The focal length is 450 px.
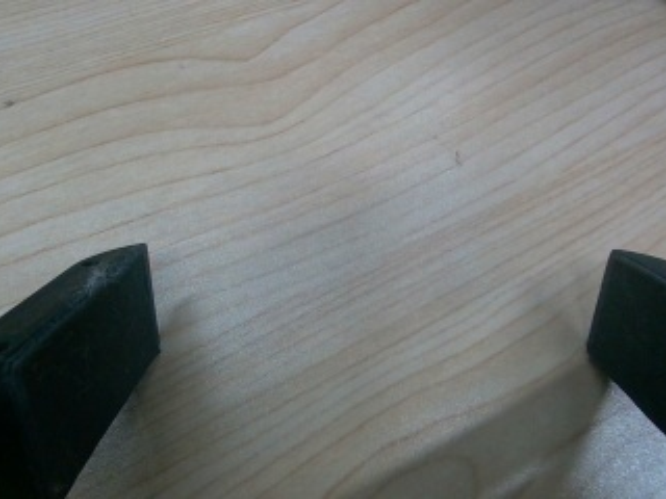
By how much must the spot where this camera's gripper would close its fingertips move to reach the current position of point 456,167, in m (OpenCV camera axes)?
(0.023, -0.029, 0.004)

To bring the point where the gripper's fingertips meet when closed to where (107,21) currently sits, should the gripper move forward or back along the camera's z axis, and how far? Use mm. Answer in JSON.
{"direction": "forward", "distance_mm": 25}

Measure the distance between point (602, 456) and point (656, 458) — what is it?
0.011m

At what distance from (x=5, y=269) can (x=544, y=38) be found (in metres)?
0.160

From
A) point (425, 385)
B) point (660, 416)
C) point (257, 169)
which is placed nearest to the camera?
point (660, 416)

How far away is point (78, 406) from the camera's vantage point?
6.6 centimetres

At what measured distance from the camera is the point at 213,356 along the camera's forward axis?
0.317 feet

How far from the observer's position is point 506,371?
0.315 feet

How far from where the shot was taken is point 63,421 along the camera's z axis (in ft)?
0.206

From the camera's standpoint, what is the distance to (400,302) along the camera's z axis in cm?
10.2

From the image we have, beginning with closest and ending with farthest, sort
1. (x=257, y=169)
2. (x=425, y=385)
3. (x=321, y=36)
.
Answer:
(x=425, y=385) < (x=257, y=169) < (x=321, y=36)

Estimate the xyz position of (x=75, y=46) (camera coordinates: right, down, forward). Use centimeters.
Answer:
(-7.7, -6.1, 13.4)

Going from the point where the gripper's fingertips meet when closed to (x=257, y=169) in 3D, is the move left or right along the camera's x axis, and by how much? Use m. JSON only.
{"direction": "left", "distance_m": 0.029}

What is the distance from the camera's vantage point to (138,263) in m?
0.081

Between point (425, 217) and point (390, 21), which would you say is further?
point (390, 21)

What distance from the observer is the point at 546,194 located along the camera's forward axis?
11.4 centimetres

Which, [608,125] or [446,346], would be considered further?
[608,125]

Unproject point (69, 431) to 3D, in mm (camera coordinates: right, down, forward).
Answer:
(-38, 26, 64)

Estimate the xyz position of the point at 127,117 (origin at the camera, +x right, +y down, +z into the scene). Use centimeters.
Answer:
(-5.6, -3.6, 12.3)

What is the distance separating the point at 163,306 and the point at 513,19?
0.436 ft

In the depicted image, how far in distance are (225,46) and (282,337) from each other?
90 mm

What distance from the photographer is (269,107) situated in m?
0.125

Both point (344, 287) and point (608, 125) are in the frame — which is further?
point (608, 125)

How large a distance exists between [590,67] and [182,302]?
0.432ft

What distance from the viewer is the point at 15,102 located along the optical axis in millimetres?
124

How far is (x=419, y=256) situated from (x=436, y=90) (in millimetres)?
52

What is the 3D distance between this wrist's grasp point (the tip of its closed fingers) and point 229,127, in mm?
55
